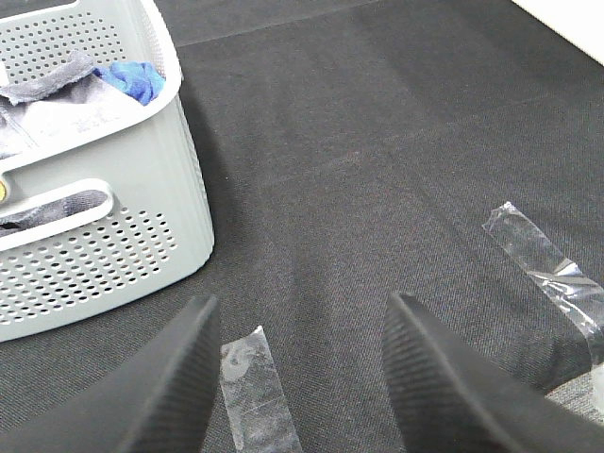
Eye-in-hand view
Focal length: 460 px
Prompt: Please say distance from gripper finger tip until the grey-blue towel at [59, 106].
Response: The distance from the fingertips to the grey-blue towel at [59, 106] is 43.7 cm.

Prompt: What is the depth value of the grey perforated basket at [124, 245]?
Response: The grey perforated basket at [124, 245] appears at a camera distance of 36.9 cm.

Prompt: How far left/right must the TCP travel to sit in line with the grey perforated basket at [124, 245]?
Response: The left-right offset of the grey perforated basket at [124, 245] with respect to the end effector is 13.5 cm left.

